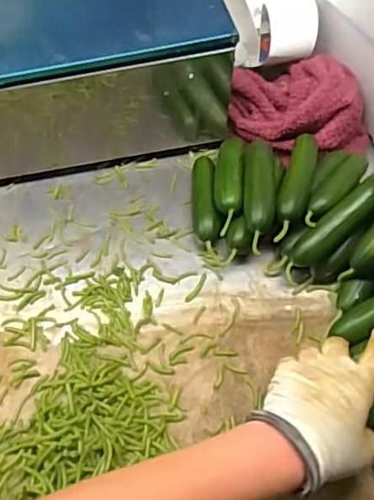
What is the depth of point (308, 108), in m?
0.59
